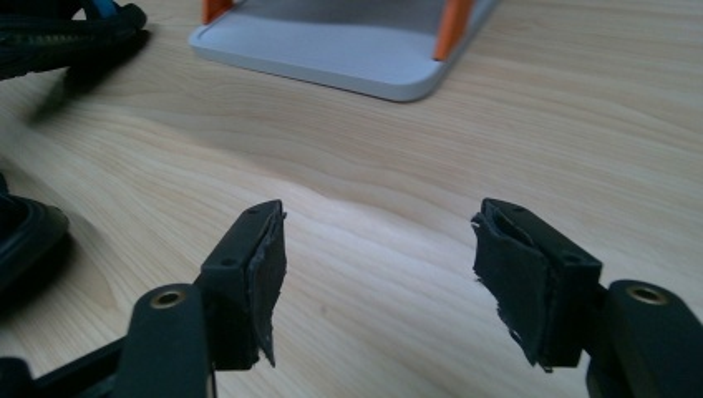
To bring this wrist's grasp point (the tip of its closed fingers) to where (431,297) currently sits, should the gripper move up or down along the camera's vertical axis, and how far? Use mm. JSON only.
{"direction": "down", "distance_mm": 36}

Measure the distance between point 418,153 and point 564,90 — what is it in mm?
98

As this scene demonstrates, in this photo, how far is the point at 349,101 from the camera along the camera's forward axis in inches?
9.69

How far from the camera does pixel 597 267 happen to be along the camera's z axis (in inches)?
2.62

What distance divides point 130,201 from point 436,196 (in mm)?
189

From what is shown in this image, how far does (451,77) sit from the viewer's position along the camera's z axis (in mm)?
241

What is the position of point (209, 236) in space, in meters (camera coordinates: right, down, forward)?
(-0.078, 0.021, 0.198)

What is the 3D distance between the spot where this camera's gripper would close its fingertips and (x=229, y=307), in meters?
0.056

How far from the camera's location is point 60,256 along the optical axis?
21.0 cm

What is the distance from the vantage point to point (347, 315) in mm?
157

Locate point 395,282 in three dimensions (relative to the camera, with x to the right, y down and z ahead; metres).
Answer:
(0.020, 0.038, 0.162)

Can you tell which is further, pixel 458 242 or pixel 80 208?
pixel 80 208

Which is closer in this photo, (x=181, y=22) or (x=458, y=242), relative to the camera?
(x=458, y=242)

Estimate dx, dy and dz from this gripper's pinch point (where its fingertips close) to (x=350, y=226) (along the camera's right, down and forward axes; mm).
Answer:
(-9, 8, 72)

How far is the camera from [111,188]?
239 mm

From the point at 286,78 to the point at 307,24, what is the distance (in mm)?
62

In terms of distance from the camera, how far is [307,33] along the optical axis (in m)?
0.294

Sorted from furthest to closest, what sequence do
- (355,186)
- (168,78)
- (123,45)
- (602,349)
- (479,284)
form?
(123,45) > (168,78) > (355,186) > (479,284) > (602,349)

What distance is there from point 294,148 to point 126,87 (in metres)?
0.201

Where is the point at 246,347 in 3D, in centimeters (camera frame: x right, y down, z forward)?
(-2.1, 3.0, 7.2)

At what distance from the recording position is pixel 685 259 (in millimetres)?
144

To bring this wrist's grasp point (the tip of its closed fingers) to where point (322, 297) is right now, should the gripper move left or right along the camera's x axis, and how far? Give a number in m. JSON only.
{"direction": "left", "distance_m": 0.022}

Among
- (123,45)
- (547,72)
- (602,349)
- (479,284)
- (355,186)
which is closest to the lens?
(602,349)

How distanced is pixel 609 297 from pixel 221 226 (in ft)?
0.593

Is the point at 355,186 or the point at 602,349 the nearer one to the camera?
the point at 602,349

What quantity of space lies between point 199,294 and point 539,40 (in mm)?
273

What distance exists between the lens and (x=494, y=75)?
23.5 cm
